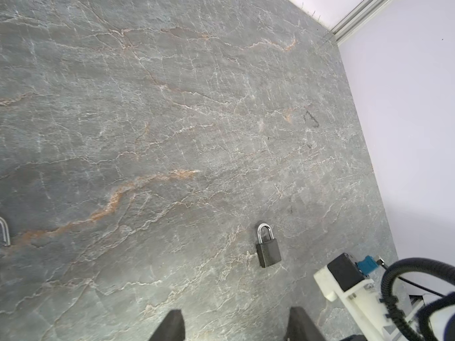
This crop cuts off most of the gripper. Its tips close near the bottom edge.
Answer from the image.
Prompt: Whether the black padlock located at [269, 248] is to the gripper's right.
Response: yes

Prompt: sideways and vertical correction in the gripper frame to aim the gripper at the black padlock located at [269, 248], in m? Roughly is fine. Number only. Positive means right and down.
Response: (0.05, 0.10)

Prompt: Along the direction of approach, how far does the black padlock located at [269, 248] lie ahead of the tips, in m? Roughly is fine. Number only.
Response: 0.17

